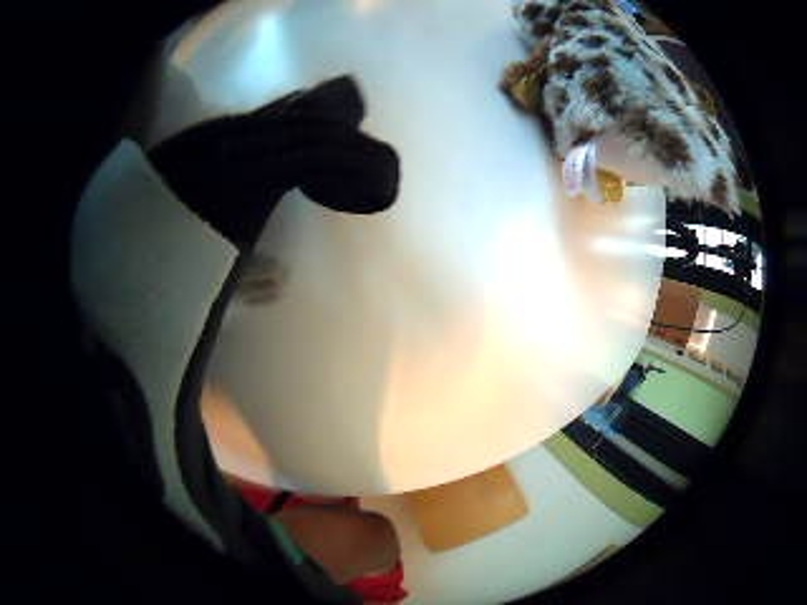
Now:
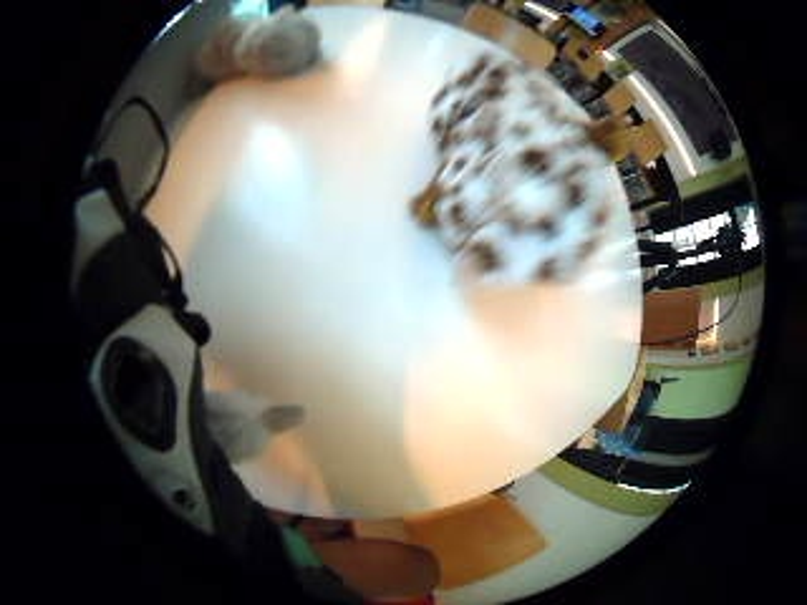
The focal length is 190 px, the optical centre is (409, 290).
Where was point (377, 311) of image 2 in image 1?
[442, 210]
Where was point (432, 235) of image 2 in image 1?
[525, 121]
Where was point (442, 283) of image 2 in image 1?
[532, 190]
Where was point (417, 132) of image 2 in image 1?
[486, 24]
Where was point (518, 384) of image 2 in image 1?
[577, 342]
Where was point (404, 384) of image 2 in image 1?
[467, 333]
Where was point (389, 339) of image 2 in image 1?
[457, 260]
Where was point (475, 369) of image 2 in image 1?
[548, 318]
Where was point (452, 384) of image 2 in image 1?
[522, 336]
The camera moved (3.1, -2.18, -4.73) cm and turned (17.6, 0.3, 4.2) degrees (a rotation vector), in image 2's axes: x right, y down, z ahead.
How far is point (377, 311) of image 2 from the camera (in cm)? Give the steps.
In image 1: (442, 210)
Lens distortion: small
Without the rotation = (442, 210) rotated by (-17.6, -0.3, -4.2) degrees = (435, 271)
Disparity in x = 435 − 377 = 58 px
Pixels from centre = 435 − 409 = 26 px
Depth = (focal length × move right − pixels from centre × move ahead) ÷ disparity = (190 × 3.1 − 26 × (-4.73)) ÷ 58 = (589 − (-122.98)) ÷ 58 = 711.98 ÷ 58 = 12.3 cm
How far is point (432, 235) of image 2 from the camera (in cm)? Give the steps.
In image 1: (525, 121)
Lens distortion: too large to triangulate
Estimated depth ≈ 13.2 cm
